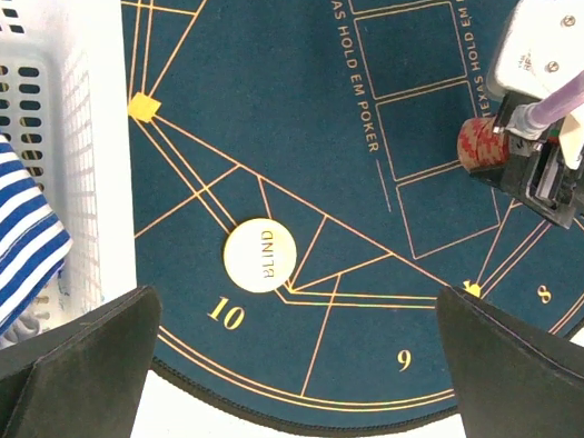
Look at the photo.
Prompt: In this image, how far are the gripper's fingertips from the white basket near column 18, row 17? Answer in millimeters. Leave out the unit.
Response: 220

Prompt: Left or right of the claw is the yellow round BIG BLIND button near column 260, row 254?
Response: left

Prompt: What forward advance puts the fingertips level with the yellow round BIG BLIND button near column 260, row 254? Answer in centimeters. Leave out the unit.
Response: 12

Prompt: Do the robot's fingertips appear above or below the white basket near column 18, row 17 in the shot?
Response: below

